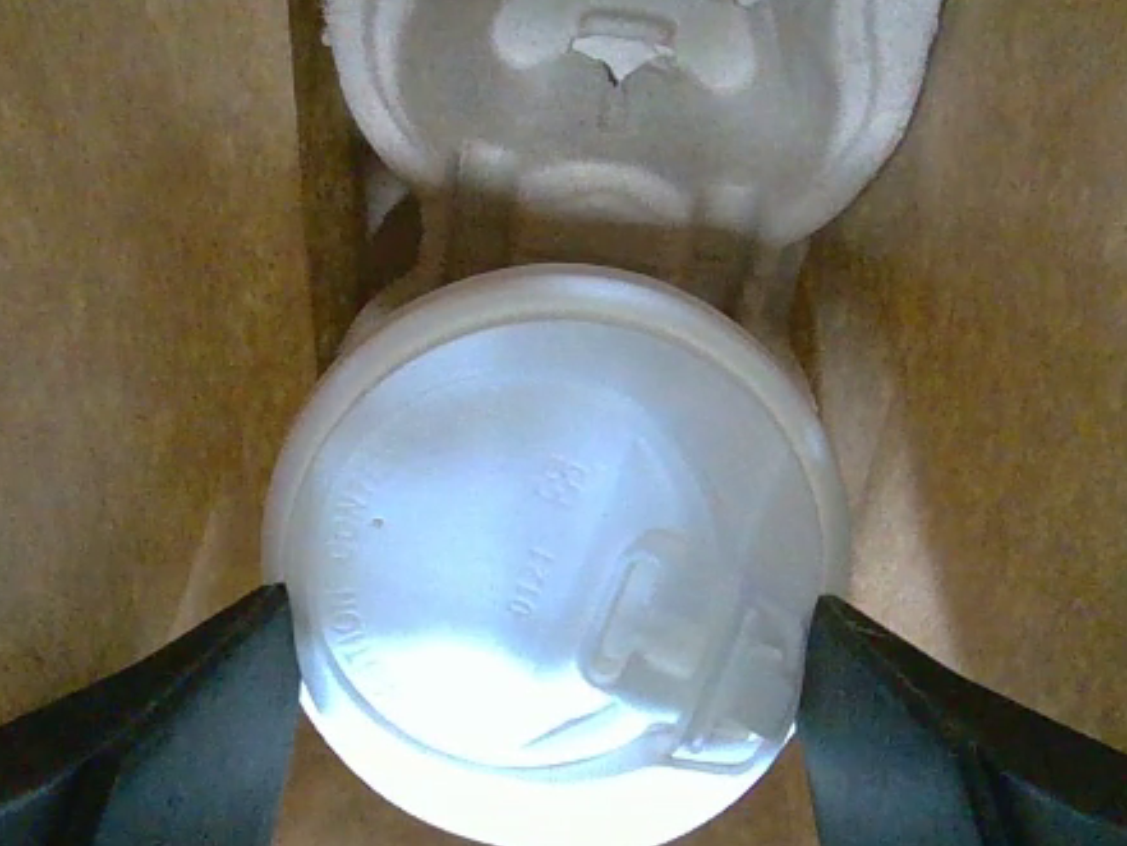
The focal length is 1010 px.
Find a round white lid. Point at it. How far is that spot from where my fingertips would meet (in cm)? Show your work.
Where the fingertips would meet: pixel (544, 611), depth ≈ 14.9 cm
Round white lid: pixel (555, 525), depth ≈ 12.9 cm
Ahead = object depth - fingertip depth = 12.9 - 14.9 = -2.0 cm
Right of the fingertips ≈ 0.2 cm
Down from the fingertips ≈ -1.4 cm
Distance = sqrt(ahead^2 + right^2 + down^2) = sqrt((-2.0)^2 + 0.2^2 + (-1.4)^2) = 2.4 cm
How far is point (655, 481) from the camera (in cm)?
12.7
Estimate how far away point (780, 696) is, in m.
0.134
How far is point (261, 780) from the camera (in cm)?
12.6
